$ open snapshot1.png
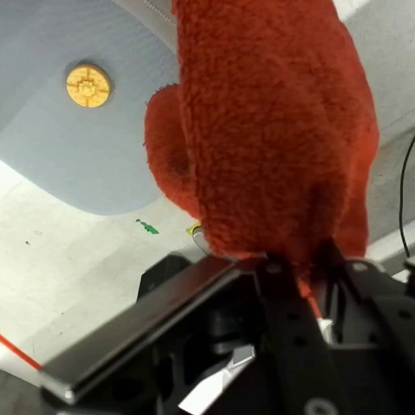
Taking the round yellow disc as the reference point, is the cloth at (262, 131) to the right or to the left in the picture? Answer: right
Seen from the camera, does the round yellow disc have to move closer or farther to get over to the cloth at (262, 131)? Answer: closer
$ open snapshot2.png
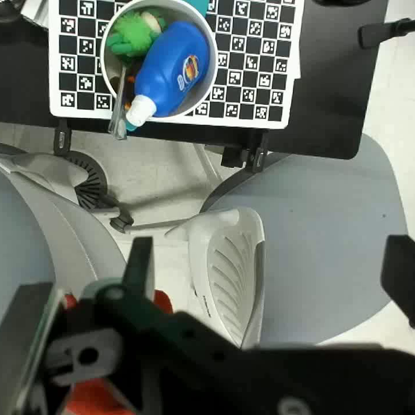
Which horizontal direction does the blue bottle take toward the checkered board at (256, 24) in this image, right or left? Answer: right
